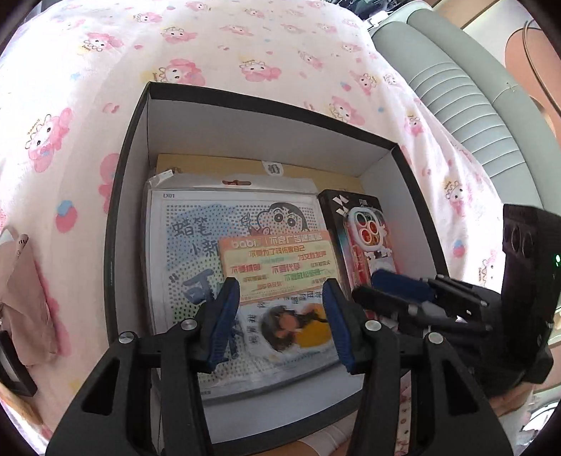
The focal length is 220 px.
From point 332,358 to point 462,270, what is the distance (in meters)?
0.314

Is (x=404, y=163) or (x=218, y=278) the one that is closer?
(x=218, y=278)

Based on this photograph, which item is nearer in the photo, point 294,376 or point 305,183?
point 294,376

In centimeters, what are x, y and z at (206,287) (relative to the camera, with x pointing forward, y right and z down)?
(15.7, -5.6, 4.5)

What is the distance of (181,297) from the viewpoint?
14.6 centimetres

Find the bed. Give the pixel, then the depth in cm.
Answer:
(227, 49), 32.3 cm

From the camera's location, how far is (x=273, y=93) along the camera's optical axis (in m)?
0.320

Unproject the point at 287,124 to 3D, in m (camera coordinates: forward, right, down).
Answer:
(0.208, 0.008, -0.105)

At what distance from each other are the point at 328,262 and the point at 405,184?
15.1 cm

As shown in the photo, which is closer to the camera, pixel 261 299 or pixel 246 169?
pixel 261 299

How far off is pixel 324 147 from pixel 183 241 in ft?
0.624

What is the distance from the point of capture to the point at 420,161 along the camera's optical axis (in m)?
0.383

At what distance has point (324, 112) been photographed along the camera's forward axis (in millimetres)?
357

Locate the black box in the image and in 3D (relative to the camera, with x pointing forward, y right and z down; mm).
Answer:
(123, 209), at (110, -96, -11)

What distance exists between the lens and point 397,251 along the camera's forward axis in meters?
0.261

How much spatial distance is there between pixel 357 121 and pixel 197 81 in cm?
30.7

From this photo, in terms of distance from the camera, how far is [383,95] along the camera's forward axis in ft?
1.463

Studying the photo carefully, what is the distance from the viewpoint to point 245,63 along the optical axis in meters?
0.325

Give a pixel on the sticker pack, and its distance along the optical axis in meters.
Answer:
(280, 280), 0.183 meters

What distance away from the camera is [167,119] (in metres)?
0.161
